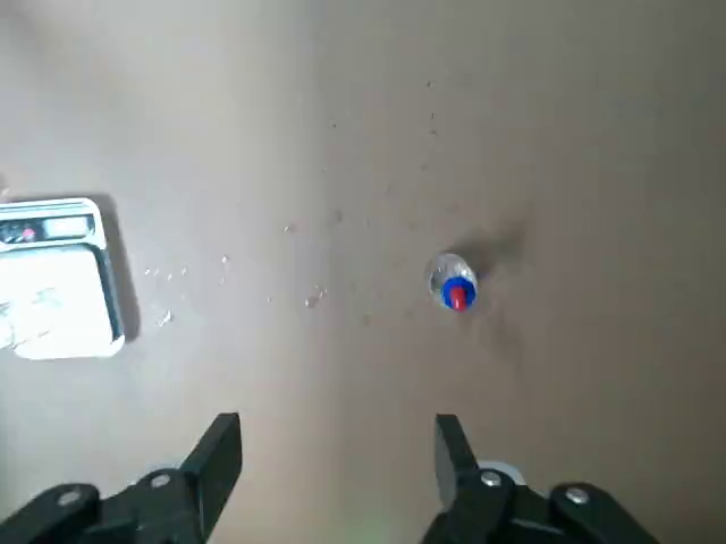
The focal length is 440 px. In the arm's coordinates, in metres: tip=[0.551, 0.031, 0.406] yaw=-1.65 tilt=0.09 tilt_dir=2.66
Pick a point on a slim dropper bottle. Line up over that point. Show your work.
Slim dropper bottle: at (454, 285)
Where the gripper would land: (370, 253)
Offset right in the image ≈ 0.091 m
Offset up in the image ≈ -0.017 m
Image right, in the arm's axes = (cos(yaw), sin(yaw)) = (cos(-1.65), sin(-1.65)) = (-0.079, -0.997)
Image up, in the arm's axes = (-sin(yaw), cos(yaw)) = (0.997, -0.079)
Move = offset right × image right + offset up × image up = 0.091 × (-0.079, -0.997) + (-0.017) × (0.997, -0.079) = (-0.024, -0.089) m
Goal = tip + move = (0.551, 0.031) + (-0.024, -0.089) = (0.527, -0.058) m
Length of the move = √((-0.024)² + (-0.089)²) = 0.092 m
Lined up before the move (within 0.02 m)? 0.092 ≥ 0.02, so no
